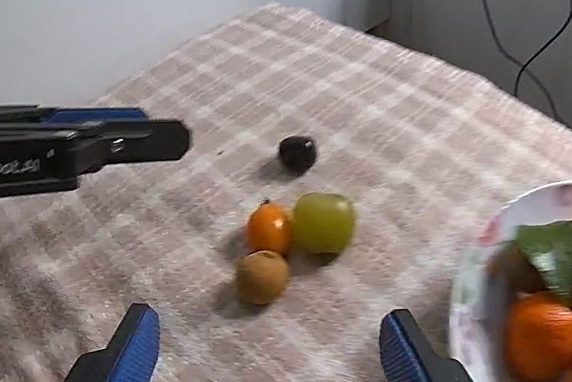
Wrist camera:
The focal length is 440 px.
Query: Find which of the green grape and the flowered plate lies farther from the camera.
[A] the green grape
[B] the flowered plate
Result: [A]
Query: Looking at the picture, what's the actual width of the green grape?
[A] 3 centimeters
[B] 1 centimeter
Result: [A]
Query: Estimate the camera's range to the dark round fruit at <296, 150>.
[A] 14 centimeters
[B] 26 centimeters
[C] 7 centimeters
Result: [B]
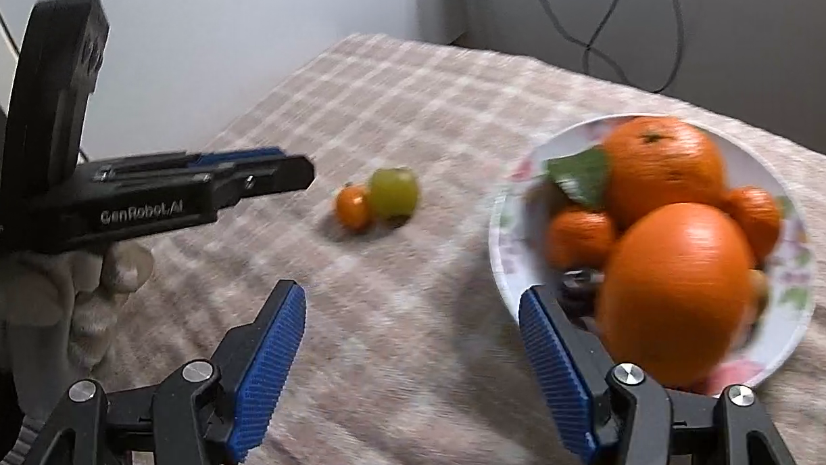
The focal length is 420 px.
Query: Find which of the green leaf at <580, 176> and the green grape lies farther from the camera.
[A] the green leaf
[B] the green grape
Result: [B]
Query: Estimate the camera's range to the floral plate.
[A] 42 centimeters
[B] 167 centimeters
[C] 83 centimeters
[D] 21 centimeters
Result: [D]
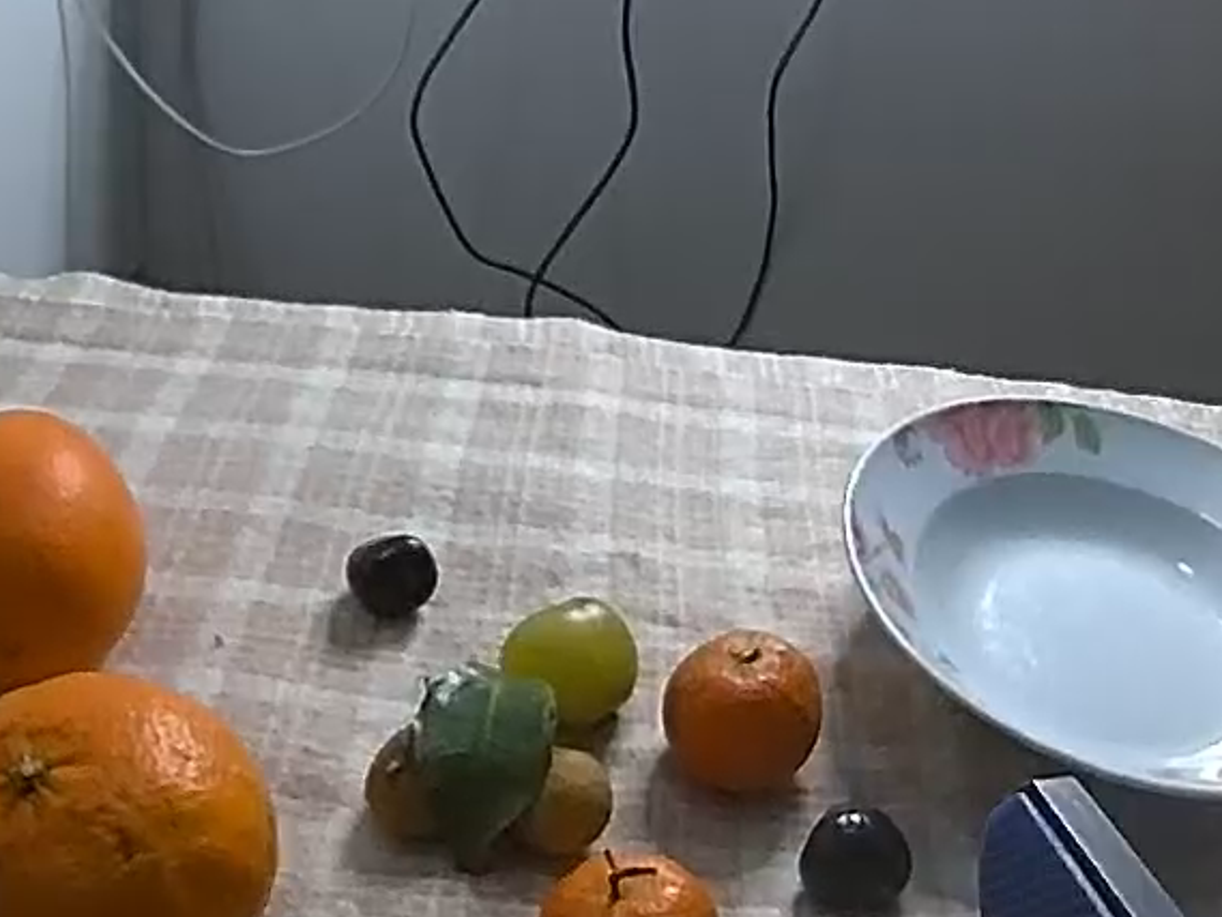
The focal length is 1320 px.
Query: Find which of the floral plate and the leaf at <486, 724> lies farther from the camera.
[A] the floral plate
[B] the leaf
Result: [A]
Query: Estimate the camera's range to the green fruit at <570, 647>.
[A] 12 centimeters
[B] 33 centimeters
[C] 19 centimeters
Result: [B]
